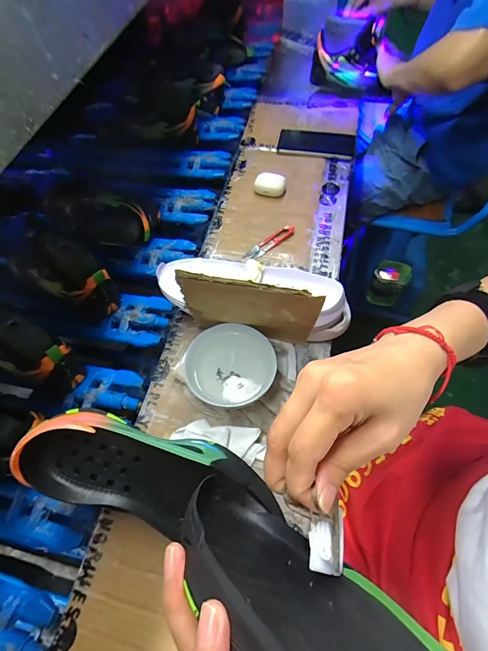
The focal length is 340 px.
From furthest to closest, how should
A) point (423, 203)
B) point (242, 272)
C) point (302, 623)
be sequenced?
point (423, 203) > point (242, 272) > point (302, 623)

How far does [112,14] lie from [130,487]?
18.16 inches

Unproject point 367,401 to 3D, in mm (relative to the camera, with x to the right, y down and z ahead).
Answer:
(70, 43, 191)

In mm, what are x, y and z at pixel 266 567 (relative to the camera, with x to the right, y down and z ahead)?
(14, 151, 211)

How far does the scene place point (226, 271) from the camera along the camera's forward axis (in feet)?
1.650

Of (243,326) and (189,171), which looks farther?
(189,171)

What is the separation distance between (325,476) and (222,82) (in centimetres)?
97.2

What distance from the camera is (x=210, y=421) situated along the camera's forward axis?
1.438ft

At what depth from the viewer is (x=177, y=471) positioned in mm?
330

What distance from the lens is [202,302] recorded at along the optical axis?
39.1 centimetres

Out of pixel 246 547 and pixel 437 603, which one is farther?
pixel 437 603

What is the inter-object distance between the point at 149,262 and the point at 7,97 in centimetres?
40.1

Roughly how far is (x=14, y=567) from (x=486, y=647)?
705mm

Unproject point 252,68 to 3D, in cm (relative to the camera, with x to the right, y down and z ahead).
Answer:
(2.5, -73.3, 96.7)

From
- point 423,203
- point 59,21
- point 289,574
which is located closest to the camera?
point 289,574

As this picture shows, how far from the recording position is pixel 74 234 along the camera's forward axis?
23.82 inches

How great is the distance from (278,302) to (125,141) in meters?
0.669

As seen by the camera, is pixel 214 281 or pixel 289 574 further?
pixel 214 281

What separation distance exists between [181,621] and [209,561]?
3.7cm

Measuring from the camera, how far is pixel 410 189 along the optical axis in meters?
0.834

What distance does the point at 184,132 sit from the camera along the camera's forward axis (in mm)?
779

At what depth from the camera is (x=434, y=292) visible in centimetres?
135.8

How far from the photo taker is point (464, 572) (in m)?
0.244
